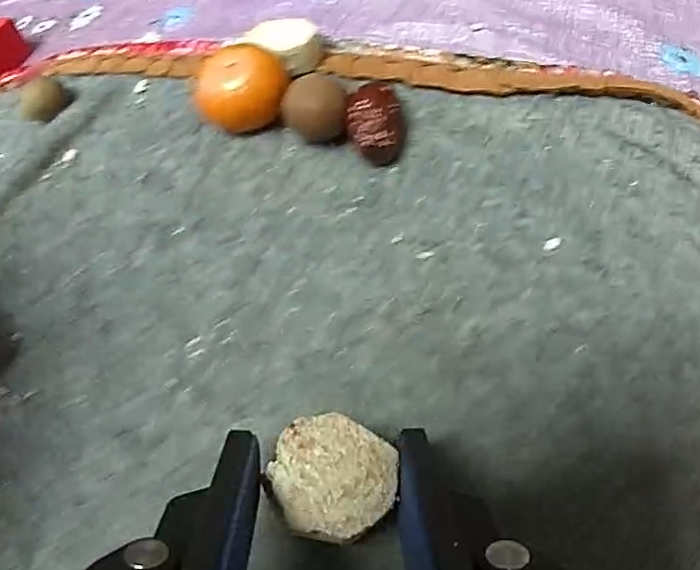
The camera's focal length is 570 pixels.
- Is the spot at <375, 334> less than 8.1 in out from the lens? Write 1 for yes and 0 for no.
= 1
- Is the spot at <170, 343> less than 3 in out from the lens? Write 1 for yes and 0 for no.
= 0
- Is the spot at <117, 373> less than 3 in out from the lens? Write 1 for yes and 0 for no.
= 0
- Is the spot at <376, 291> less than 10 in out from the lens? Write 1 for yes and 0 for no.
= 1
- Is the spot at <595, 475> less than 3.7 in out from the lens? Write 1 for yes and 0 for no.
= 0
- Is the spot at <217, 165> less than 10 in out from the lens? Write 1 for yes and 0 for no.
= 1
